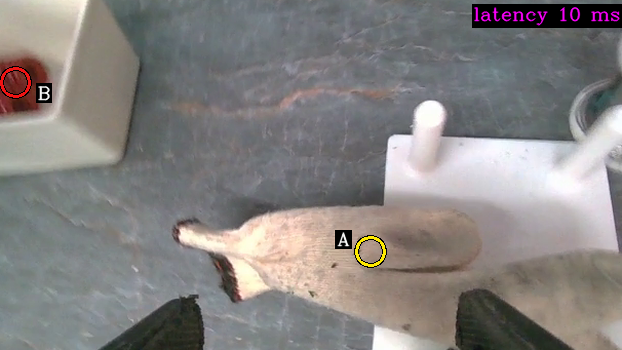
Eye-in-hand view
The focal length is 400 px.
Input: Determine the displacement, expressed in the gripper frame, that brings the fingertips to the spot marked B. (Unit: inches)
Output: 9.0 left, 0.1 up and 8.6 forward
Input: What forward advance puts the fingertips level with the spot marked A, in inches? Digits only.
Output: 2.6
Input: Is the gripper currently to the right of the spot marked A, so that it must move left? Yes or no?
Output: No
